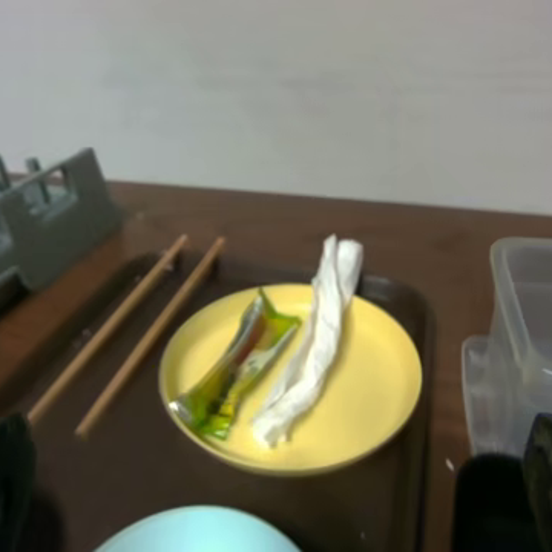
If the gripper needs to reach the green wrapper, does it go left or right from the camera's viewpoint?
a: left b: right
a
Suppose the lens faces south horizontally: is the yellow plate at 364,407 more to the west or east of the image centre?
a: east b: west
b
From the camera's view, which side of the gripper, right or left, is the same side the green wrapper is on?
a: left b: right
a
